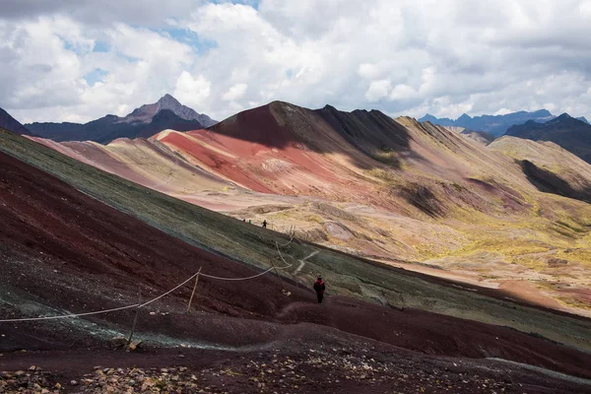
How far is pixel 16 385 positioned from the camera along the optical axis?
39.8ft

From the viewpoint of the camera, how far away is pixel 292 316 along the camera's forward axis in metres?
28.7

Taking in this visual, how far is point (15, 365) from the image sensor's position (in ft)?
43.4

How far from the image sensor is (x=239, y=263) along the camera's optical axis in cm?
3675

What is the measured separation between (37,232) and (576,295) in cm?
6784

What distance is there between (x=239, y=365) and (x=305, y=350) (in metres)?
4.58

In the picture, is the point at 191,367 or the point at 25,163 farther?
the point at 25,163

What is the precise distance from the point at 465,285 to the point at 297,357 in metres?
49.6

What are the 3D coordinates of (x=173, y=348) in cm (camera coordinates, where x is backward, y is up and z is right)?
(-1795, -533, -429)

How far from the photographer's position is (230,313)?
25703 mm

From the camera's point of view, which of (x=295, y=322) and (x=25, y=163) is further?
(x=25, y=163)

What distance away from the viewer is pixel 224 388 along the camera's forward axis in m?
14.9

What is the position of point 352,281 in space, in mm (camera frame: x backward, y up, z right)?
(-44031, -7280, 4896)

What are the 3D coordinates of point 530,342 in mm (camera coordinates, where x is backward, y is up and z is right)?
(-37375, -10660, 17237)

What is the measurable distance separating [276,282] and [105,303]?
16.9 m

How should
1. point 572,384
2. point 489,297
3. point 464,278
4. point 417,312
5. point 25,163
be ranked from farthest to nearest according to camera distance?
point 464,278 > point 489,297 > point 417,312 > point 25,163 > point 572,384

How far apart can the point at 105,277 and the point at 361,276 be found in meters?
28.5

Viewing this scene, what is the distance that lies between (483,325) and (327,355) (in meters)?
22.2

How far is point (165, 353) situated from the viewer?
17219 mm

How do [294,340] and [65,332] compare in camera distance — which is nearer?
[65,332]

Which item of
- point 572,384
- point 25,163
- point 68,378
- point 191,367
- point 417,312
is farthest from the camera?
point 417,312

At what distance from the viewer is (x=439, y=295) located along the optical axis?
49.0m

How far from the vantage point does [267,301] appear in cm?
3023
